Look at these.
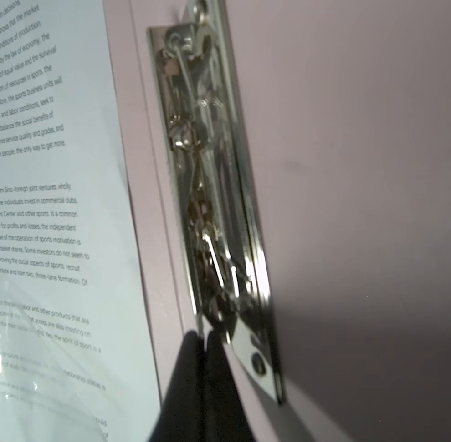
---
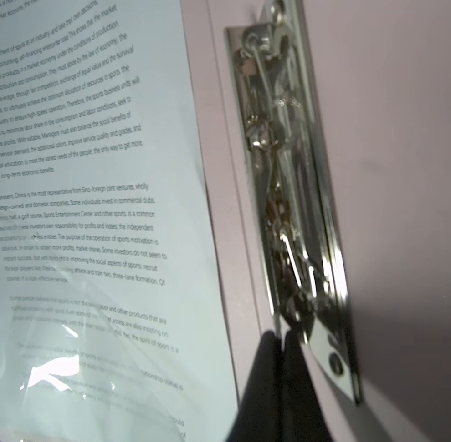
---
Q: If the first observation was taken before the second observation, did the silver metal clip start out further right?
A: no
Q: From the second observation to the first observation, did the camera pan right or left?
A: right
